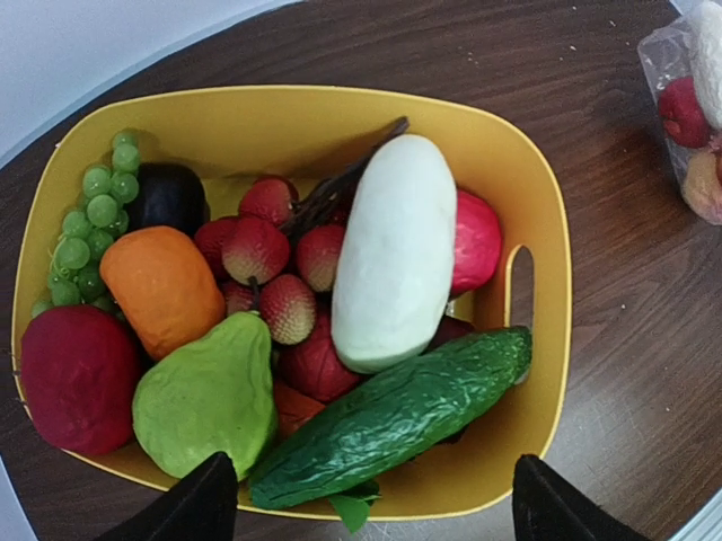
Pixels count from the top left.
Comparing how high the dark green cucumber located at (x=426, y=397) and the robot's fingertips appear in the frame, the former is higher.
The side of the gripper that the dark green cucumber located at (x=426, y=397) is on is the right.
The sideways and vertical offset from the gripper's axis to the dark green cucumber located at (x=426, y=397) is 23 millimeters to the right and 25 millimeters down.
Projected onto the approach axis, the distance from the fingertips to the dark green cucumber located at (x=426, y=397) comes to 62 millimeters.
